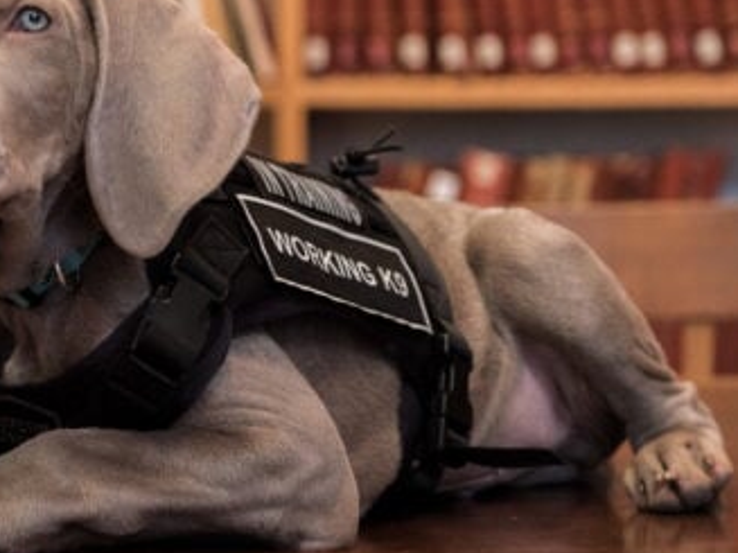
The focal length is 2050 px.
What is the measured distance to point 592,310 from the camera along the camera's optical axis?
166cm

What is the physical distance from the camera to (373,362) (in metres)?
1.53

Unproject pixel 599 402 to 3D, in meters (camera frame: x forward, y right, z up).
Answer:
(1.72, 0.19, -0.10)

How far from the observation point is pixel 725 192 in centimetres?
345

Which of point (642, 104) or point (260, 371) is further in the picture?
point (642, 104)

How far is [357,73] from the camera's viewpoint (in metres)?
3.10

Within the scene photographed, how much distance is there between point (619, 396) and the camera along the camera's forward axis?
5.48ft

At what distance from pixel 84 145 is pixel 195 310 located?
0.13 m

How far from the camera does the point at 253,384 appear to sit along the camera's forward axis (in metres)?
1.38

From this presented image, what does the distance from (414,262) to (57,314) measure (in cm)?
32

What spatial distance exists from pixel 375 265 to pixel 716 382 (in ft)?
2.89

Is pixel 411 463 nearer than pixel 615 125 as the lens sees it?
Yes

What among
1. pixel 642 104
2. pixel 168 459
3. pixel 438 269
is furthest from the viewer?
pixel 642 104

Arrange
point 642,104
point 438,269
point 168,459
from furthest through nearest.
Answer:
point 642,104 > point 438,269 > point 168,459

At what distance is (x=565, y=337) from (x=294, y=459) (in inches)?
16.4

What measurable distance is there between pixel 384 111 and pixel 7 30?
2074mm

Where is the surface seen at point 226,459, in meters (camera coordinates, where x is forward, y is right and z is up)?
(1.30, -0.09, -0.12)

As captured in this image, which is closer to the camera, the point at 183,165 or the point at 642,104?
the point at 183,165

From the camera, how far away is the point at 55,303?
1.36 meters

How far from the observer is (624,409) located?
1673 mm

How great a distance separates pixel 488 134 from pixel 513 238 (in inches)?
69.4

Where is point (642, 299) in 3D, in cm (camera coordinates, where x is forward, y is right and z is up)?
(223, 29, -2)

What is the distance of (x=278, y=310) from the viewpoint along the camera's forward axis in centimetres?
146
